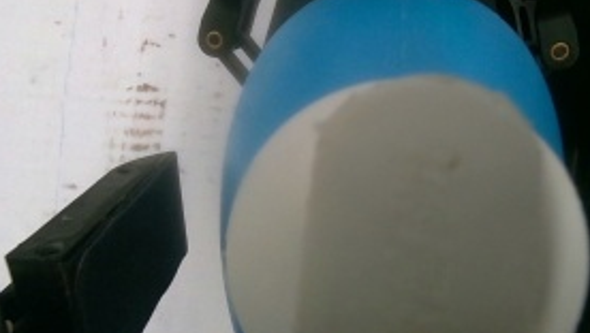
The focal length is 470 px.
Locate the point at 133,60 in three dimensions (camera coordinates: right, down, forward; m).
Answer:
(-0.121, -0.081, 0.358)

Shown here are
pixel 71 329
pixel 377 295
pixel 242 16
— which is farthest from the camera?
pixel 242 16

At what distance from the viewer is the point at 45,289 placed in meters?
0.076

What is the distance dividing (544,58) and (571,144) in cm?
41.2

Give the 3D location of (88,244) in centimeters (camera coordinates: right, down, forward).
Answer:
(-3.4, 1.3, 8.1)

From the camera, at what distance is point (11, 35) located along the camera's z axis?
1.195 feet

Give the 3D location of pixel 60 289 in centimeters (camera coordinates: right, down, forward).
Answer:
(-3.6, 1.9, 7.6)

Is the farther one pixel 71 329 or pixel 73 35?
pixel 73 35

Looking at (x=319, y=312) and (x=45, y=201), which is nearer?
(x=319, y=312)

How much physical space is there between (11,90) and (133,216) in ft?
1.100

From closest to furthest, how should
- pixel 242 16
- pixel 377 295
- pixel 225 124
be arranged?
pixel 377 295
pixel 242 16
pixel 225 124

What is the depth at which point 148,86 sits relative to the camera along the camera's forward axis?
1.174 feet

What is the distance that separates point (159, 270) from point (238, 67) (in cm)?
5.7

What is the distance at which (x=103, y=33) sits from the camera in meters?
0.358

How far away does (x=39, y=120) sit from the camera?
14.45 inches

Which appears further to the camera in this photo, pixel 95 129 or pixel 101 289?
pixel 95 129

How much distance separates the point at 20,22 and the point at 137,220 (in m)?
0.341

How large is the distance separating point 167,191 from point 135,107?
0.879 ft

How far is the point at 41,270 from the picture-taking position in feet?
0.246

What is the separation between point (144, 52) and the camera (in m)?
0.356

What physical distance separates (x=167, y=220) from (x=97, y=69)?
288 mm

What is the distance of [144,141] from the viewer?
14.21 inches

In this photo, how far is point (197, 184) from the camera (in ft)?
1.179
